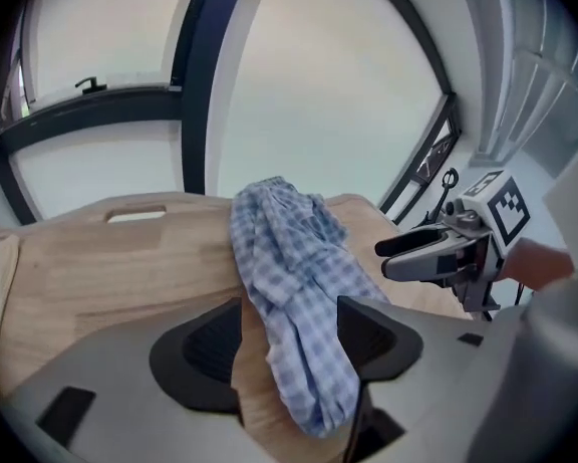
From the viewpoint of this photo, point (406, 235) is 18.8 centimetres away.
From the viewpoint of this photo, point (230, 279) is 18.5 centimetres away.
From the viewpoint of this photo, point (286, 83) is 43.1 centimetres away.
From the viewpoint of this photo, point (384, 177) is 117.5 centimetres away.
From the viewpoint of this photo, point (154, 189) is 47.9 centimetres away.
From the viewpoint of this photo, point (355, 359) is 6.8 centimetres away.
